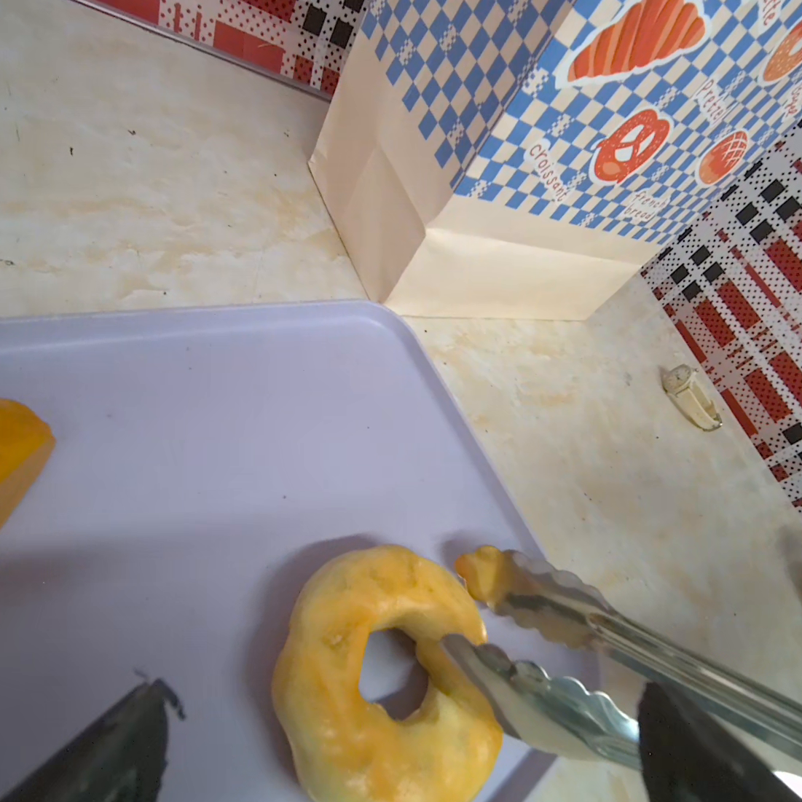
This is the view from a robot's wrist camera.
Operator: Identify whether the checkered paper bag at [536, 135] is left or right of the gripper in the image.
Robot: right
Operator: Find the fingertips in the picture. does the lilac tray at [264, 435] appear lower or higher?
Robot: higher
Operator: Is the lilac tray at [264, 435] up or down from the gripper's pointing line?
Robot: down
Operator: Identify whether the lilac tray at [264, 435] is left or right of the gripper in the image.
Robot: left
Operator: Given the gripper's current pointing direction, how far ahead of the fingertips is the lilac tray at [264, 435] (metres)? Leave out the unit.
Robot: 0.167
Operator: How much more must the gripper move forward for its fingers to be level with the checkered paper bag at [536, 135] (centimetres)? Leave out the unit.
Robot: 25.0
